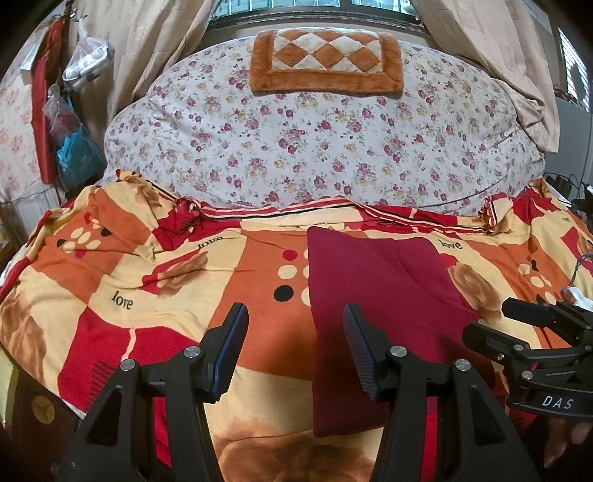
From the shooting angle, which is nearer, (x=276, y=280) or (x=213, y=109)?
(x=276, y=280)

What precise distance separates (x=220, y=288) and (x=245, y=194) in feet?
0.911

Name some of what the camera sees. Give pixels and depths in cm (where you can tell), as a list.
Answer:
- orange checked mat (325, 60): 42.8 cm
- rack (55, 122)
- big floral quilt (315, 149): 49.8 cm
- dark red garment (374, 297): 22.0 cm

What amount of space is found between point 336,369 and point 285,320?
114 mm

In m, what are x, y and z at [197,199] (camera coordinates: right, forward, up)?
(-0.254, 0.535, 0.125)

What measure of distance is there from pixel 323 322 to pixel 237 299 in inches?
5.76

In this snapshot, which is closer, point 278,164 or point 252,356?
point 252,356

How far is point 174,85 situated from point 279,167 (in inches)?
16.99

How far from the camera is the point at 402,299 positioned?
0.217 m

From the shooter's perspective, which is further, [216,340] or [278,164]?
[278,164]

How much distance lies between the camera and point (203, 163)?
0.524 meters

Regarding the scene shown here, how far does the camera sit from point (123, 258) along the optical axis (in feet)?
1.170

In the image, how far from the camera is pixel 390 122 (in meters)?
0.474

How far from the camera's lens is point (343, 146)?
0.496 metres

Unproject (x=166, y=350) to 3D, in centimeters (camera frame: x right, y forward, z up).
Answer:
(-16.0, 22.7, -12.5)

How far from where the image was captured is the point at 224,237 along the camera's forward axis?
453 millimetres

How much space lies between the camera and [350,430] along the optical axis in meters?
0.133

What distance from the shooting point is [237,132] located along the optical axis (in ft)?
1.711
